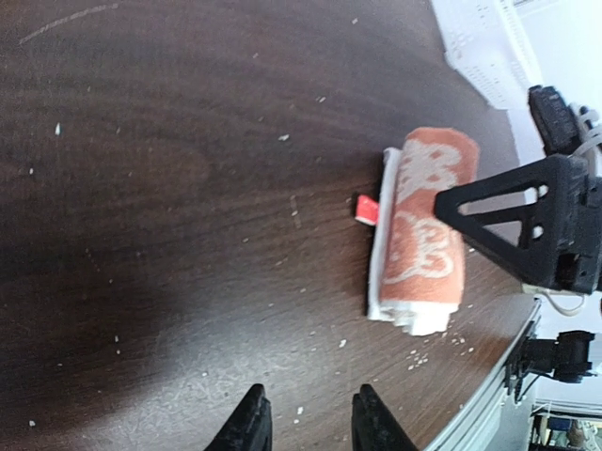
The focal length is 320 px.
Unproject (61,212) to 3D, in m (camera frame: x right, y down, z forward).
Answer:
(-0.102, -0.009, 0.103)

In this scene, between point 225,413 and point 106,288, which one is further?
point 225,413

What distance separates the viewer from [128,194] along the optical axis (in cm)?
12.3

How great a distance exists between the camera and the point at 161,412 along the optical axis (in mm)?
120

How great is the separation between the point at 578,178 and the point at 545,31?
745mm

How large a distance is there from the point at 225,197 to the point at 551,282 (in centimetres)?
16.4

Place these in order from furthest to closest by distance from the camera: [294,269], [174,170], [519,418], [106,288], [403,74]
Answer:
[519,418]
[403,74]
[294,269]
[174,170]
[106,288]

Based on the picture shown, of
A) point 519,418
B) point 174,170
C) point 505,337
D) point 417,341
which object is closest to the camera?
point 174,170

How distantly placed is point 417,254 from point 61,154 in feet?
0.649

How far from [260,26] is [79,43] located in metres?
0.114

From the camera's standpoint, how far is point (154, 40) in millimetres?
132

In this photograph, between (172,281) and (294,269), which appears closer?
(172,281)

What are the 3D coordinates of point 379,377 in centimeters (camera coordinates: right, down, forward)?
(5.2, 10.5, 21.4)

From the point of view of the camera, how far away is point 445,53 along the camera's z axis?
0.370m

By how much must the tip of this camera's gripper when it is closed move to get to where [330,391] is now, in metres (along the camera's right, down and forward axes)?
(0.013, 0.046, 0.091)

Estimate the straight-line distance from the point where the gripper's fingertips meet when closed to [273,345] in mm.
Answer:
72

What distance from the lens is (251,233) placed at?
0.161 meters

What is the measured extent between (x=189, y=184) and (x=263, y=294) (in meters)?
0.067

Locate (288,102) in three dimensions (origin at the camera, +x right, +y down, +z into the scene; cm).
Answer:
(-1.3, -8.2, 18.4)

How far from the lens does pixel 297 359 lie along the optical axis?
0.561 ft

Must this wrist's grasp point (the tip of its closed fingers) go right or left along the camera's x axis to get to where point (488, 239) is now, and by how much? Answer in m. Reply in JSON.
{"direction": "right", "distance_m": 0.092}

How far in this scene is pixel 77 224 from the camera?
0.354ft

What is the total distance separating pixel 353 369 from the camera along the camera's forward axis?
7.79 inches

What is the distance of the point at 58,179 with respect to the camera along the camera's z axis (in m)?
0.103

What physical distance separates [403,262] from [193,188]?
5.10 inches

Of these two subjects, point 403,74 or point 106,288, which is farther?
point 403,74

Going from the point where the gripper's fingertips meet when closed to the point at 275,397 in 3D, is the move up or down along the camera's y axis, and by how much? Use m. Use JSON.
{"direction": "down", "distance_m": 0.037}
